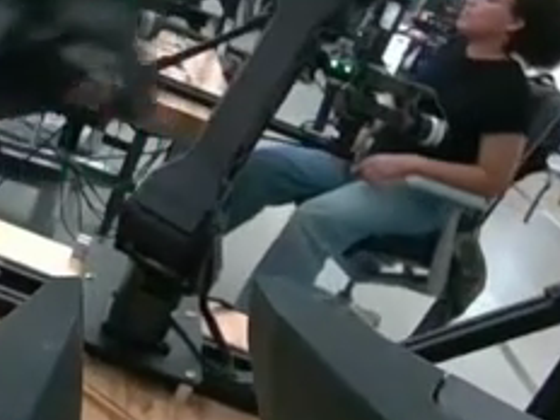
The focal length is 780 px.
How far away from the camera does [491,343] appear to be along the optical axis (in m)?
0.710

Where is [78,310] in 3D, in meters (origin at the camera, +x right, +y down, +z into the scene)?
(-0.024, 0.012, 0.091)

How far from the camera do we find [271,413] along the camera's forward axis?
99 millimetres

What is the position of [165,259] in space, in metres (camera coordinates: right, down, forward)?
(-0.098, 0.042, 0.661)

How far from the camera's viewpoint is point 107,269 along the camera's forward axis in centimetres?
76.0

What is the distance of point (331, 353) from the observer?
3.32 inches

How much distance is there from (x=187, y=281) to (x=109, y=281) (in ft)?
0.359

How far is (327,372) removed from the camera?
82 millimetres

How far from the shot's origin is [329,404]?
0.270ft

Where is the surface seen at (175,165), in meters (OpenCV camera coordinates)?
(-0.090, -0.038, 0.660)

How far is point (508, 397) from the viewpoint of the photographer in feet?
10.621

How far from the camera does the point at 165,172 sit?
2.155ft

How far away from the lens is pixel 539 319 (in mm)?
705
